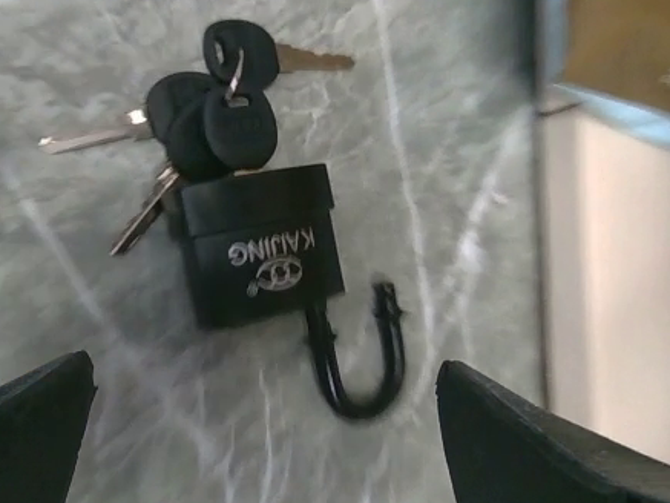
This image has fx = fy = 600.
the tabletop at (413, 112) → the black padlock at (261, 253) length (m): 0.107
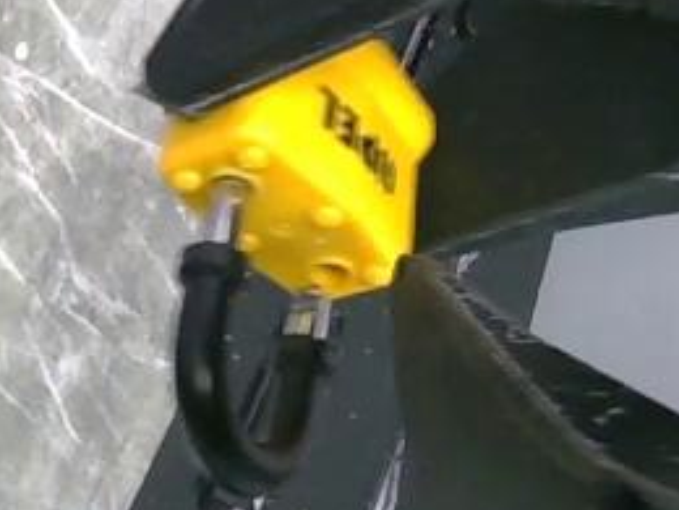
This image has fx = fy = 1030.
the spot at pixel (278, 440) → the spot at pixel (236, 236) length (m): 0.030
